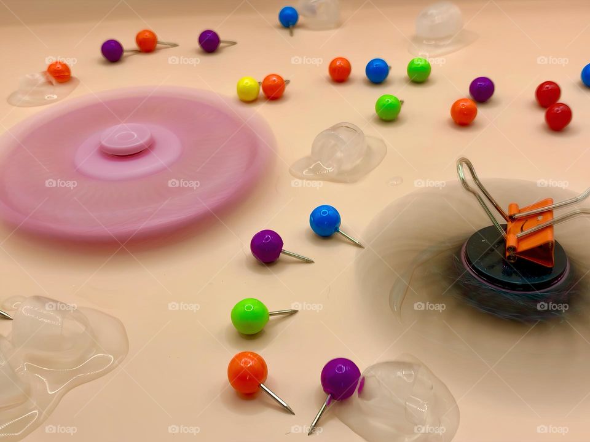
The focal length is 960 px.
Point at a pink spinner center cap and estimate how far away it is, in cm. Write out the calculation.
Location: (125, 139)
Opposite edges: (100, 142), (151, 136)
Size in the image = √((151 − 100)² + (142 − 136)²) = 51 px
True size ≈ 1.4 cm
Depth = focal length × true size / size in the image = 960 × 1.4 / 51 = 26.4 cm
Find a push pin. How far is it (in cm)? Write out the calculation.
Location: (337, 383)
Opposite edges: (308, 435), (350, 359)
Size in the image = √((350 − 308)² + (435 − 359)²) = 87 px
True size ≈ 1.7 cm
Depth = focal length × true size / size in the image = 960 × 1.7 / 87 = 18.8 cm
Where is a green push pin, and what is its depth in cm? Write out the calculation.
Location: (253, 315)
Opposite edges: (232, 318), (297, 310)
Size in the image = √((297 − 232)² + (318 − 310)²) = 65 px
True size ≈ 1.4 cm
Depth = focal length × true size / size in the image = 960 × 1.4 / 65 = 20.7 cm
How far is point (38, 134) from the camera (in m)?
0.28
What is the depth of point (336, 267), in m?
0.23
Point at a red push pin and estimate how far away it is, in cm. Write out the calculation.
Location: (251, 375)
Opposite edges: (232, 358), (294, 414)
Size in the image = √((294 − 232)² + (414 − 358)²) = 84 px
True size ≈ 1.7 cm
Depth = focal length × true size / size in the image = 960 × 1.7 / 84 = 19.4 cm
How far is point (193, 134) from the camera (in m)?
0.27
